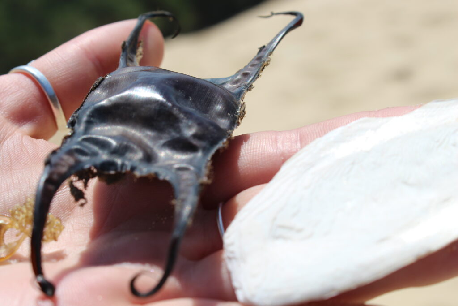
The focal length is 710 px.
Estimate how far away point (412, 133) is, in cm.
15.4
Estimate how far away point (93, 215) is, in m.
0.159
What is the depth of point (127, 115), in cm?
14.8
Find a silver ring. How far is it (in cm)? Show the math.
Location: (46, 92)
Edge pixels: (25, 64), (66, 127)
Span in pixels = sqrt((66 - 25)**2 + (127 - 64)**2) = 75 px
Real span ~ 2.0 cm
Distance = focal length * real span / span in pixels = 710 * 2.0 / 75 = 18.9 cm
